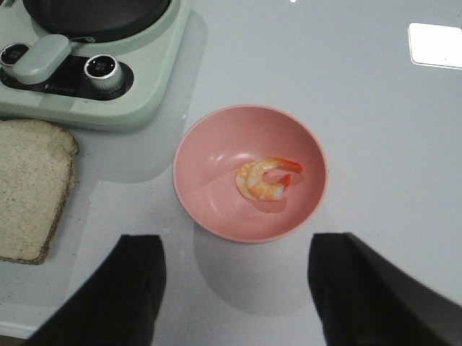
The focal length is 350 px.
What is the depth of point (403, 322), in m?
0.07
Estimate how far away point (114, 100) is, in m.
0.34
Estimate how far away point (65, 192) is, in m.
0.33
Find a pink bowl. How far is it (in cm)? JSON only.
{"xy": [236, 135], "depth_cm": 35.3}
